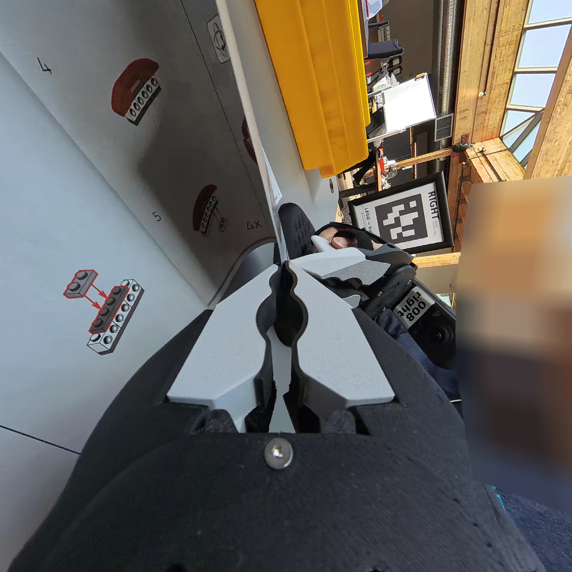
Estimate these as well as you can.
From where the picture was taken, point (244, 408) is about 2.8 inches away.
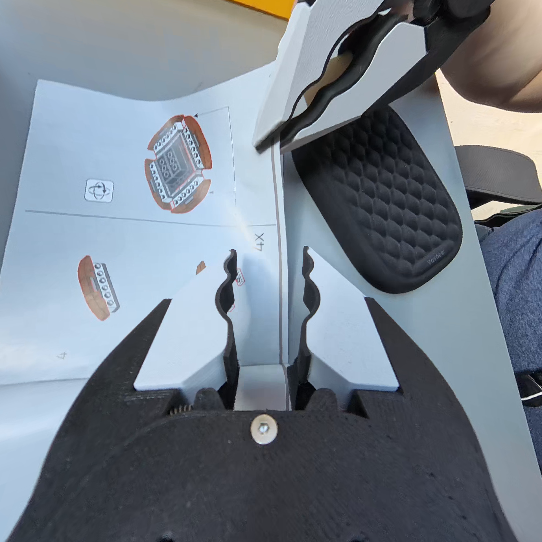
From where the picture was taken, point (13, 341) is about 5.1 inches away.
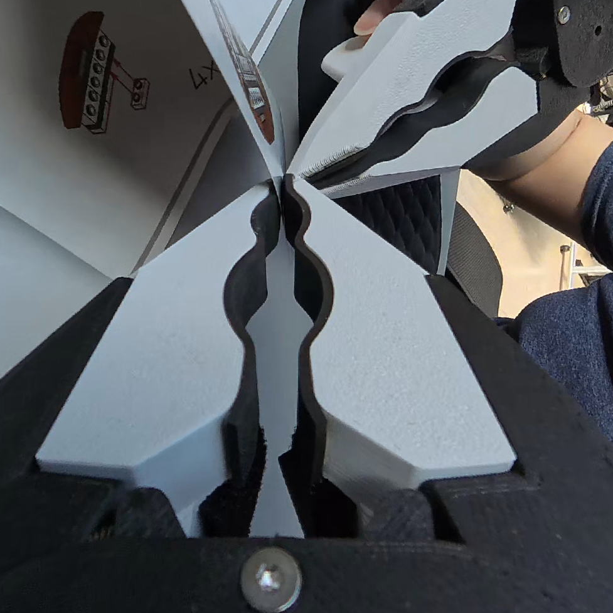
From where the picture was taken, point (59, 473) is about 2.6 inches away.
